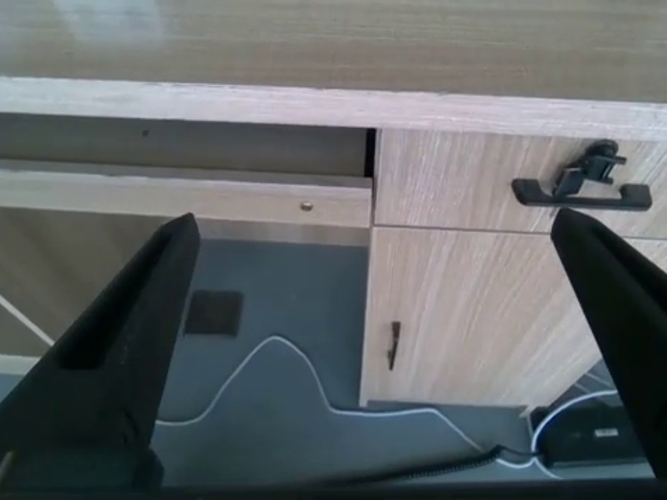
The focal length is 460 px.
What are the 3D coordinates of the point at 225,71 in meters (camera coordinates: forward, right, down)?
(0.305, -0.073, -0.121)

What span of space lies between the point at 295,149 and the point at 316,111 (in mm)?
100

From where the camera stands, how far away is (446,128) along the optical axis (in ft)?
1.02

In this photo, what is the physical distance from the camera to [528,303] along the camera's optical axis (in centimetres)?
51.3

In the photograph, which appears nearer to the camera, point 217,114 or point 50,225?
point 217,114

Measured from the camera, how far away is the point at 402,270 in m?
0.47

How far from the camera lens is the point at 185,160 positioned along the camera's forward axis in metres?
0.40

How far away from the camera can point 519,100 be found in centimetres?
29.0

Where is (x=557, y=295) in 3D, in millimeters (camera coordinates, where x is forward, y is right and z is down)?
(495, 249, 50)

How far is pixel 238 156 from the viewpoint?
0.40 m

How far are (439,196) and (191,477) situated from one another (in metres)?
0.76

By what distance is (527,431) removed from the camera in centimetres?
89.4

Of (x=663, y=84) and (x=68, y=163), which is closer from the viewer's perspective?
(x=663, y=84)

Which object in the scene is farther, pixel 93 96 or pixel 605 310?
pixel 93 96

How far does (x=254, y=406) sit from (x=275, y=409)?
1.68 inches

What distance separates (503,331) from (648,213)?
0.784ft

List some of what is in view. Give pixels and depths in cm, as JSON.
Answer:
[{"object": "black handle", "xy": [585, 200], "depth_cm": 35.2}]

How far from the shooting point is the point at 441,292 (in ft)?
1.66
